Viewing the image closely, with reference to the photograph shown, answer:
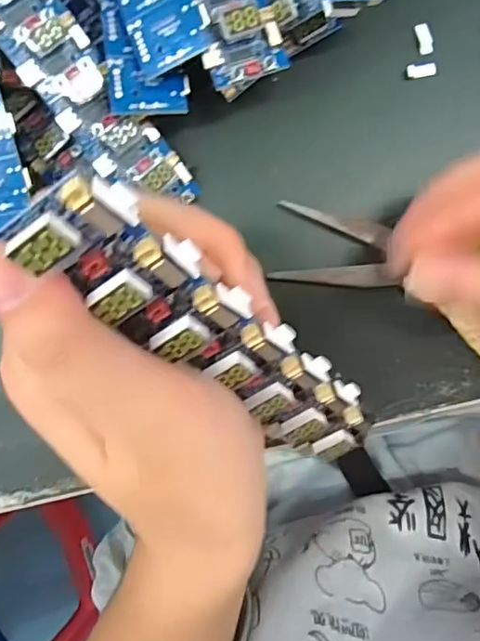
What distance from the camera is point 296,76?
237 millimetres

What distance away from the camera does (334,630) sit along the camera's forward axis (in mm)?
275

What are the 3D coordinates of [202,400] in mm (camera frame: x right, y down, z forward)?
(-9, 19, 141)

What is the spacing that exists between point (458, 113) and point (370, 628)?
0.799 ft

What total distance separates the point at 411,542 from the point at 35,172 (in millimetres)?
290

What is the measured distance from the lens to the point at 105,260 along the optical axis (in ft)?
0.411

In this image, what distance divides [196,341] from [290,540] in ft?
0.753

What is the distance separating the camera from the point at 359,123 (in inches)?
9.51

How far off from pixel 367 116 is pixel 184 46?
0.288 ft

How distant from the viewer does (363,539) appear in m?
0.330

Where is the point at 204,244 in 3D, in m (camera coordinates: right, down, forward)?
(-0.009, -0.020, 0.144)

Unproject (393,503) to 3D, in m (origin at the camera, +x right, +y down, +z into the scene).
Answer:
(0.096, 0.112, 0.361)

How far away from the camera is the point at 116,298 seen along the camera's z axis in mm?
125

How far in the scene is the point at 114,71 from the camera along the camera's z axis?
205 millimetres

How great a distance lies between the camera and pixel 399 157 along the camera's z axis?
0.243m

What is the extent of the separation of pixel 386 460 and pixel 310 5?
337 millimetres

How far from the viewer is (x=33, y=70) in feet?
0.689
